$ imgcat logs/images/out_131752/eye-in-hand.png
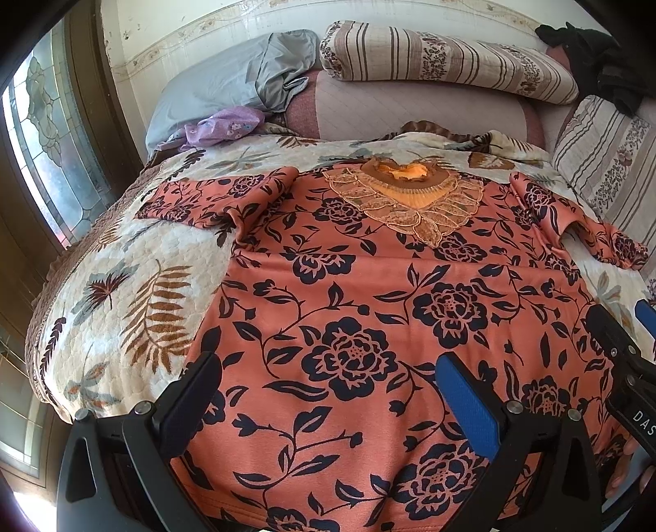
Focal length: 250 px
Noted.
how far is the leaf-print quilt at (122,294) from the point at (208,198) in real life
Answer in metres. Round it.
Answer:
0.23 metres
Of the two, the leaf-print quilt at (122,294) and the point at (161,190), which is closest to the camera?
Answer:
the leaf-print quilt at (122,294)
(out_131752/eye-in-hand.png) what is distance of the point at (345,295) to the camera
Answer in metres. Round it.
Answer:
0.23 metres
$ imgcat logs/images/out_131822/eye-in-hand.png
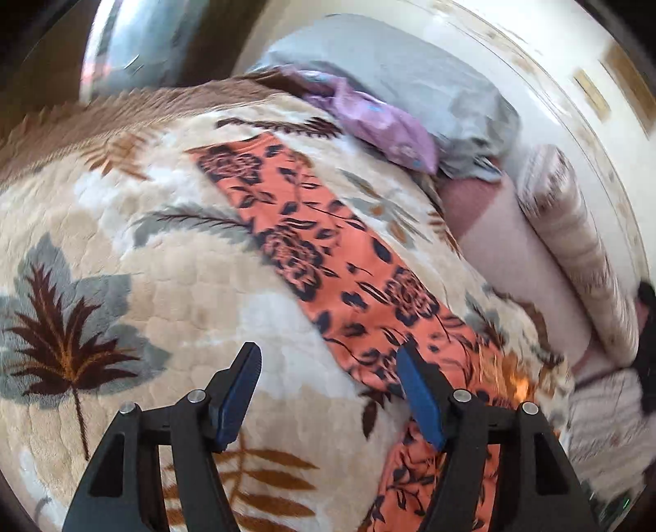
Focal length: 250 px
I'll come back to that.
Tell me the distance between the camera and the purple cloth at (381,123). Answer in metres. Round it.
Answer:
0.35 metres
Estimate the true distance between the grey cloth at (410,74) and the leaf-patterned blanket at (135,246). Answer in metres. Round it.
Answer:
0.59 metres
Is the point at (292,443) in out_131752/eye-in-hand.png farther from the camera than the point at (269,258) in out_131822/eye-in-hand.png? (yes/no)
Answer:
no
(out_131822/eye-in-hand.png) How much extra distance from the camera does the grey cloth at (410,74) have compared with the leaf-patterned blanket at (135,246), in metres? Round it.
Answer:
0.24 metres
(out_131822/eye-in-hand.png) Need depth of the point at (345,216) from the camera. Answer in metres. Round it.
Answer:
0.27 metres
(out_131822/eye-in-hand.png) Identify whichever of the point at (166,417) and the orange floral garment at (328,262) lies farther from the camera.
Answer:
the orange floral garment at (328,262)
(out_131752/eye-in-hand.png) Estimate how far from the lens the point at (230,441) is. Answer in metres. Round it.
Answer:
0.16 metres
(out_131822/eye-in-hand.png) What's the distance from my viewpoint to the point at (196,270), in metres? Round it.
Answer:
0.16 metres
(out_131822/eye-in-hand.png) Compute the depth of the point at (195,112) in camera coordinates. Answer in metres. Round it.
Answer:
0.26 metres
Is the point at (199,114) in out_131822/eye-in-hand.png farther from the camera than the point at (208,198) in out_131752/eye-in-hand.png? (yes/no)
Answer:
no
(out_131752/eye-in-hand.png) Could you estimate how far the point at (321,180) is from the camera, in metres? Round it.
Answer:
0.40 metres
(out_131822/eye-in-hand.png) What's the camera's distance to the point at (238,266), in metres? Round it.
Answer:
0.18 metres
